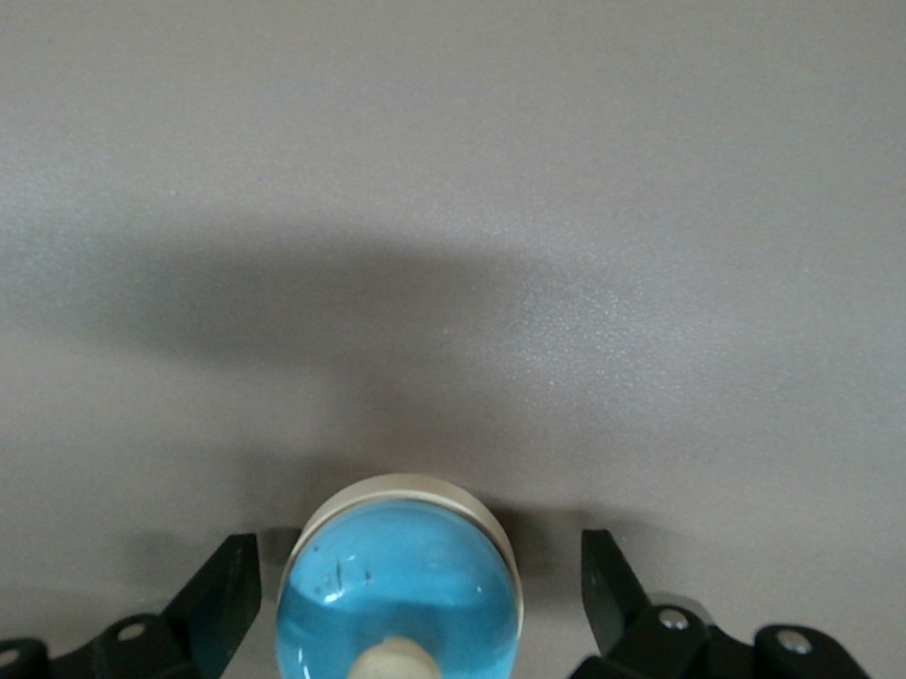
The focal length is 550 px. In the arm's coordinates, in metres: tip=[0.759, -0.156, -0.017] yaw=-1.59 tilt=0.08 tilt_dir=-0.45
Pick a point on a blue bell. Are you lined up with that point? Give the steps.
Blue bell: pixel (398, 596)
Spot straight below the gripper: (420, 540)
Offset right in the image ≈ -0.004 m
Offset up in the image ≈ 0.007 m (measured in the arm's xy plane; from this camera angle, the point appears below the landing spot)
Image right, in the arm's axes = (cos(yaw), sin(yaw)) = (cos(-1.59), sin(-1.59)) = (-0.019, -1.000)
Image up, in the arm's axes = (-sin(yaw), cos(yaw)) = (1.000, -0.019)
Move = offset right * image right + offset up * image up = -0.004 * (-0.019, -1.000) + 0.007 * (1.000, -0.019) = (0.007, 0.004) m
Target = tip + move = (0.759, -0.156) + (0.007, 0.004) = (0.766, -0.152) m
Distance to move = sqrt(0.007^2 + 0.004^2) = 0.008 m
Lined up (within 0.02 m)? 0.008 < 0.02, so yes
